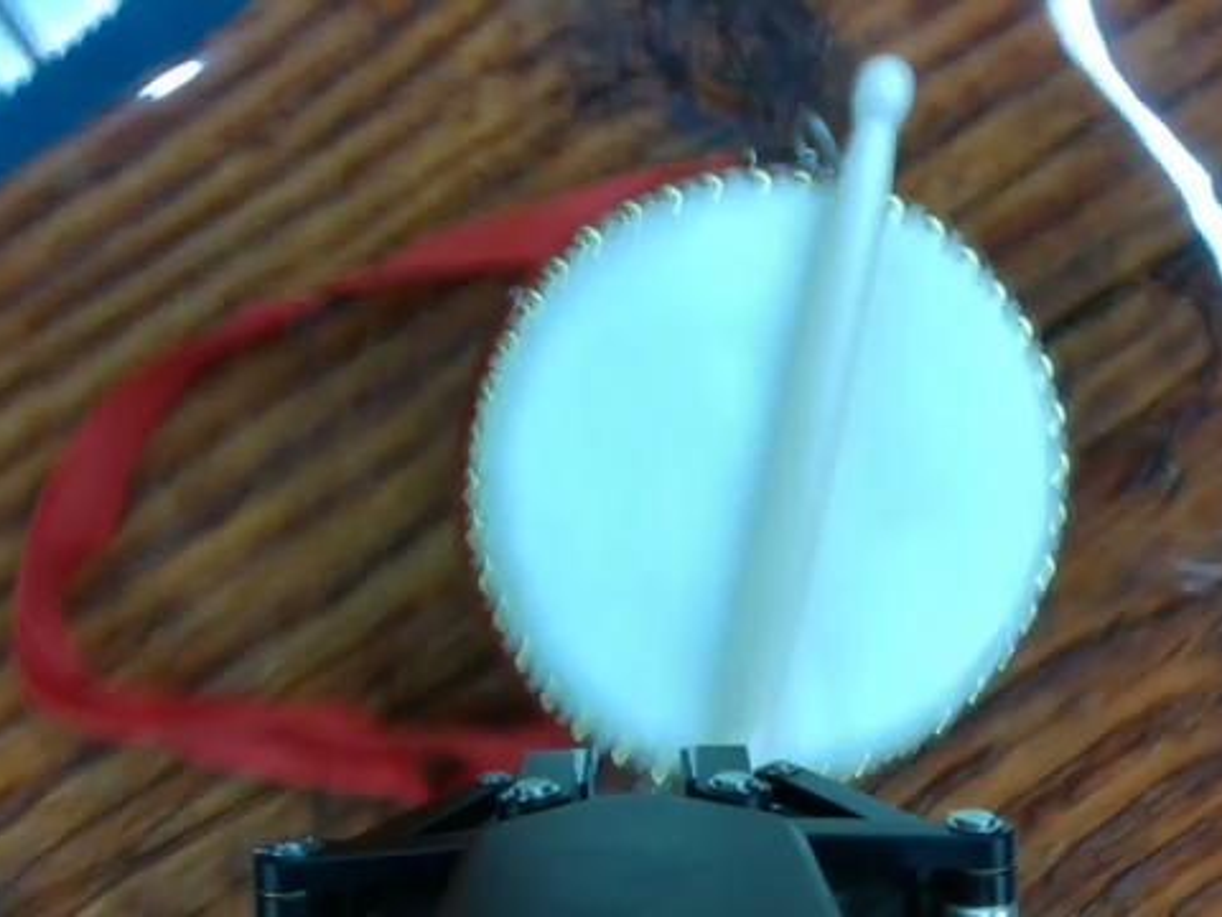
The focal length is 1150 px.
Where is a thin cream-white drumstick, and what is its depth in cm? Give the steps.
Position in the image: (818, 406)
Edges: (780, 396), (847, 411)
Apparent span = √((847 - 780)² + (411 - 396)²) = 69 px
Actual span ≈ 1.8 cm
Distance from the camera = focal length × actual span / apparent span = 1150 × 1.8 / 69 = 30.0 cm
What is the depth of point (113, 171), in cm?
40.7
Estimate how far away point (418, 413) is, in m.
0.412
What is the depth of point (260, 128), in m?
0.409
